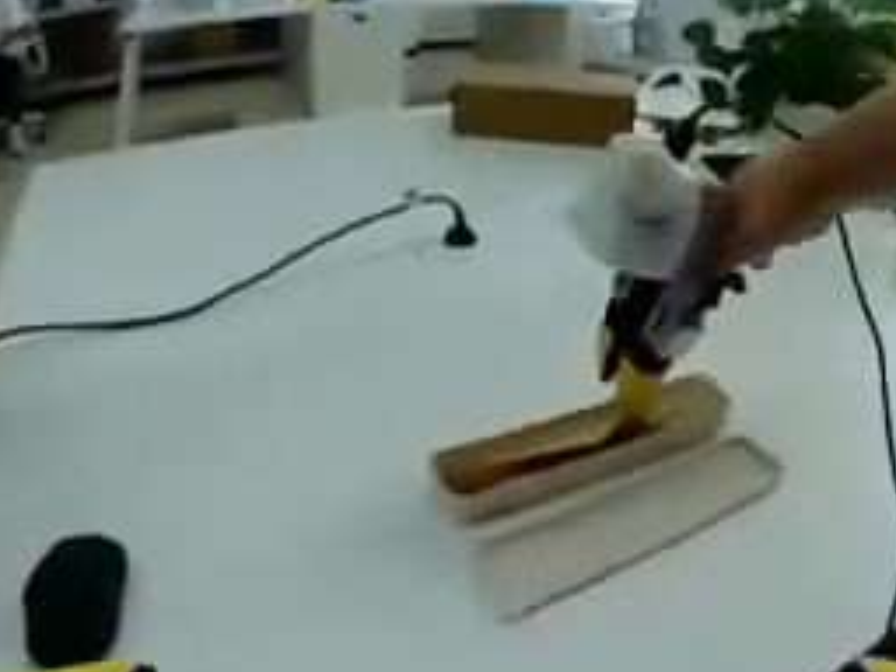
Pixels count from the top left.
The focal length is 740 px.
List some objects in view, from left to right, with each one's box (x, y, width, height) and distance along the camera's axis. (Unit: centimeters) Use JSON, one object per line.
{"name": "black computer mouse", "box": [24, 532, 106, 136], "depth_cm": 35.4}
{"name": "brown cardboard box", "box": [452, 63, 182, 84], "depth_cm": 116.0}

